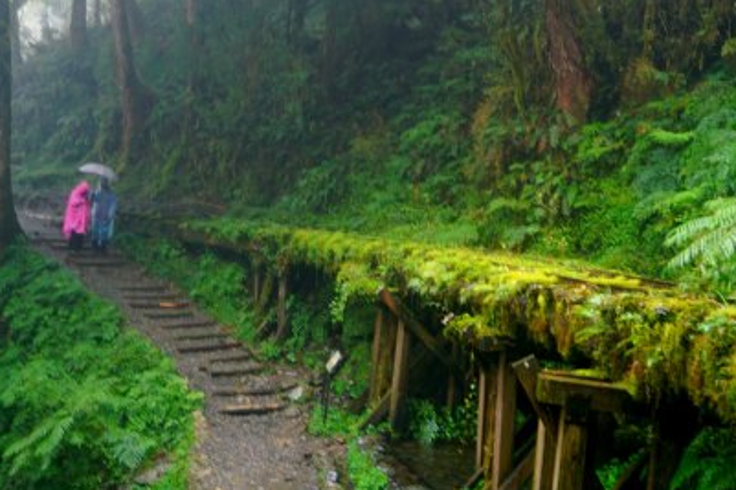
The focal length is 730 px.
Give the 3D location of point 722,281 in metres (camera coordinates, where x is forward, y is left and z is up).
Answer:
(5.74, -2.77, -0.28)

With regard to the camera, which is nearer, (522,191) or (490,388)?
(490,388)

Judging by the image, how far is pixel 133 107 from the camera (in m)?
24.2

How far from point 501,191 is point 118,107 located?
1827 centimetres

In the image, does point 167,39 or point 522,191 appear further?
point 167,39

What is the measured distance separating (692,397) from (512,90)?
10.1m

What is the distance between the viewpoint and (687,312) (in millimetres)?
4389

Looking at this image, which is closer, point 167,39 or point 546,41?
point 546,41

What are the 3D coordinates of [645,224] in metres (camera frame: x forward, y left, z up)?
(9.82, -3.72, 0.28)

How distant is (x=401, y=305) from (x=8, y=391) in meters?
6.71

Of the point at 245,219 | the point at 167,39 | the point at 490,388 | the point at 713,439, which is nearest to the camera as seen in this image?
the point at 713,439

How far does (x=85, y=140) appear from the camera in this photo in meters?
27.8

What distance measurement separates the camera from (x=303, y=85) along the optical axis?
19.1 m

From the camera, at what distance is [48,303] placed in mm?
14519

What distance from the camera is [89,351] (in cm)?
1248

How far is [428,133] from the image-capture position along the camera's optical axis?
51.5 ft

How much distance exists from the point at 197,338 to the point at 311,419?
3.67 meters

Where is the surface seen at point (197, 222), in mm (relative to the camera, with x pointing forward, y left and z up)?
(16766, 3958, 516)

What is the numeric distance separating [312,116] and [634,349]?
15.3 meters

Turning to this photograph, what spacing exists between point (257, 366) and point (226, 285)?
3.33 m

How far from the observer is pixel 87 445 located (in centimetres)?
936

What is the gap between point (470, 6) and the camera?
18.4 m

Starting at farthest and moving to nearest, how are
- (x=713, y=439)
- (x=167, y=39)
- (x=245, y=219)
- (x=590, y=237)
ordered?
1. (x=167, y=39)
2. (x=245, y=219)
3. (x=590, y=237)
4. (x=713, y=439)
